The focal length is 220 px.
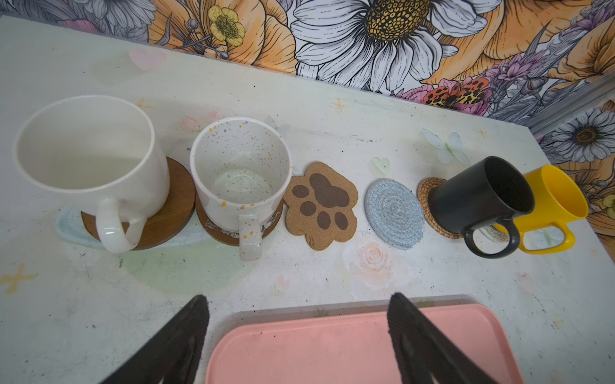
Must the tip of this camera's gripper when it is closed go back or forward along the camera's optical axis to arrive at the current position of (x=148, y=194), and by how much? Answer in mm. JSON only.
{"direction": "forward", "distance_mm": 93}

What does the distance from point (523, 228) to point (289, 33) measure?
0.495 metres

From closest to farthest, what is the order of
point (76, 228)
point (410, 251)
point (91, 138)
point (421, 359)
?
point (421, 359), point (91, 138), point (76, 228), point (410, 251)

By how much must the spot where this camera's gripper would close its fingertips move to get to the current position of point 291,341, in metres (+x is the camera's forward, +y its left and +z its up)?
(0.139, 0.008, -0.107)

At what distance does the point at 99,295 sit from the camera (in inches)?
8.23

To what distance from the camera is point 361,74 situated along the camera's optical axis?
0.461m

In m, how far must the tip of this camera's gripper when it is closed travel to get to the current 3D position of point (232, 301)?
0.174

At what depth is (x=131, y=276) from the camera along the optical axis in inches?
8.75

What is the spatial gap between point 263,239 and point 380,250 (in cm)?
16.9

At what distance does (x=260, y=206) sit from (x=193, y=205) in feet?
0.410

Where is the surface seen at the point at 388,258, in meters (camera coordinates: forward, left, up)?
(0.310, -0.127, -0.098)

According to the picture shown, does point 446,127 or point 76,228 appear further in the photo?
point 446,127

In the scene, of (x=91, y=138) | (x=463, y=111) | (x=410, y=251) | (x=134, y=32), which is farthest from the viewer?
(x=463, y=111)

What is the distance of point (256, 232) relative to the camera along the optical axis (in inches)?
6.97

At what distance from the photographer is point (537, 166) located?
0.523 m

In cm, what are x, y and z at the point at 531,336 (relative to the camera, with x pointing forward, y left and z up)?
(31.9, -34.3, -21.0)

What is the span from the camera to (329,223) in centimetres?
30.2

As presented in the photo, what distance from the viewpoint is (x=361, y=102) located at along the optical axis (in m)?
0.447

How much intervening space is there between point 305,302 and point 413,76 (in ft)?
1.578

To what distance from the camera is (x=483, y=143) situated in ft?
1.646

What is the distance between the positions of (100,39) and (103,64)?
53mm

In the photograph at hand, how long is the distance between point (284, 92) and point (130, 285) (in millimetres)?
343

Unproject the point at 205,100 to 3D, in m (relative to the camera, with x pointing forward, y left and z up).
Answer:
(0.342, 0.150, 0.126)

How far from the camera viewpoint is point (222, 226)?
225 millimetres

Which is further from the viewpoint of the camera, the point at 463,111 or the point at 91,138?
the point at 463,111

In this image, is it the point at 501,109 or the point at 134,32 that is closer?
the point at 134,32

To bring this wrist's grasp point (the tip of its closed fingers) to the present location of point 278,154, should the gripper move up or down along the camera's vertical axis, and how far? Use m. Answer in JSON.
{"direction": "up", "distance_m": 0.081}
